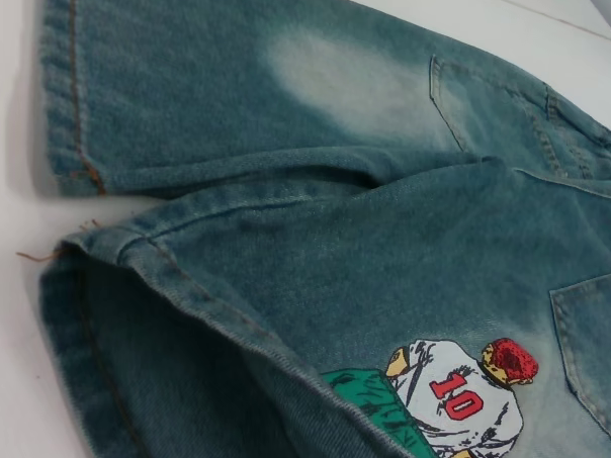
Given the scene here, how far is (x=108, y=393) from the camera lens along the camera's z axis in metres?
0.19

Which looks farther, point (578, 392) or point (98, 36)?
point (578, 392)

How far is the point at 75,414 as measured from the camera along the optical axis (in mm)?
180

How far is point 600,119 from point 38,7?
1.718 feet

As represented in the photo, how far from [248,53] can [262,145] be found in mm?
66

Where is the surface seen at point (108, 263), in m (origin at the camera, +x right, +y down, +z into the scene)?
(-0.062, 0.011, 0.196)

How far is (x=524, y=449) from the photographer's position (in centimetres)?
26.4

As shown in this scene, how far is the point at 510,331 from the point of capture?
1.009 feet

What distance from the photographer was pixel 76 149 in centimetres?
22.9

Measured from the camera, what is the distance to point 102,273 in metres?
0.20

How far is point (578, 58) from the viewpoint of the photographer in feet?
2.24

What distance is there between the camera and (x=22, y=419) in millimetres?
171

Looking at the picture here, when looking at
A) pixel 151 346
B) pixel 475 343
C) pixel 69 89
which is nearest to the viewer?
pixel 151 346

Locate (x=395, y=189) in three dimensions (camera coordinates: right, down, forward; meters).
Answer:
(0.041, -0.018, 0.280)

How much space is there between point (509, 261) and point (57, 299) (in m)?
0.24

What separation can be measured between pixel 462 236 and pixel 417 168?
0.142ft

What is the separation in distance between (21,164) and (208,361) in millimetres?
96

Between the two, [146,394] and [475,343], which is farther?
[475,343]

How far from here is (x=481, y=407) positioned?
263 mm

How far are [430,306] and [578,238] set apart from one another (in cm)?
15.4

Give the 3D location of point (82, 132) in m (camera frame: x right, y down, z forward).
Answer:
(-0.085, -0.037, 0.235)

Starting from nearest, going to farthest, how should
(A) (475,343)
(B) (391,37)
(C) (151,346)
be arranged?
(C) (151,346)
(A) (475,343)
(B) (391,37)

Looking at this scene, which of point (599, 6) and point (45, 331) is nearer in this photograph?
point (45, 331)
